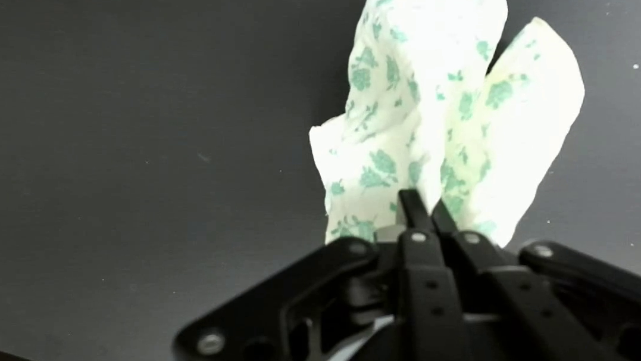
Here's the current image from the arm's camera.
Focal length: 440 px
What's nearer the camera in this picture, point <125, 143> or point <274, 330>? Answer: point <274, 330>
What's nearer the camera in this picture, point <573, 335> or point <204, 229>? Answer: point <573, 335>
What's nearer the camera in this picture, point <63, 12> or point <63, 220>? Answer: point <63, 12>
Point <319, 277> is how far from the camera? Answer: 4.2 in
